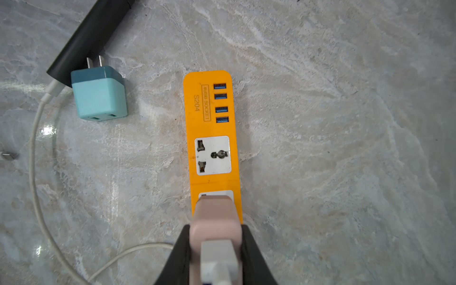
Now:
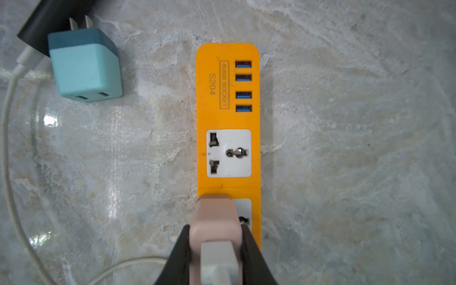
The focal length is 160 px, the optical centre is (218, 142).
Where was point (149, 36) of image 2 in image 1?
[149, 68]
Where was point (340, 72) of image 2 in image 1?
[302, 93]
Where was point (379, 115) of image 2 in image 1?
[335, 127]
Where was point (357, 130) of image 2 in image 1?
[318, 140]
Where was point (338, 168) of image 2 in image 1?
[304, 171]
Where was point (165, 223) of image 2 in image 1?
[162, 220]
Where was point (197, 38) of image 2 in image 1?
[187, 69]
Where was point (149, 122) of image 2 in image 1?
[149, 136]
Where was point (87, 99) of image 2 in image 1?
[99, 119]
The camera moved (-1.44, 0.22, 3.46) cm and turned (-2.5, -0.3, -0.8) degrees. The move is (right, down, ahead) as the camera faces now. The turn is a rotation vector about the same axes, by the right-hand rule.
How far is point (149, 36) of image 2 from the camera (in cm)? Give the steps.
Match in image 1: (149, 68)
Lens distortion: small, but non-square pixels can throw off triangulation
Depth by eye: about 14.7 cm
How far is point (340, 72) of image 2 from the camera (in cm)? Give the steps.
Match in image 1: (302, 93)
Lens distortion: small
Without the rotation = (302, 93) rotated by (2.5, 0.3, 0.8) degrees = (305, 86)
Parallax in x = 305 - 340 = -35 px
Pixels from centre = 305 - 218 = 87 px
Depth = (focal length * move right - pixels from centre * move ahead) / parallax = (160 * (-1.44) - 87 * 3.46) / (-35) = (-230.4 - 301.02) / (-35) = -531.42 / (-35) = 15.2 cm
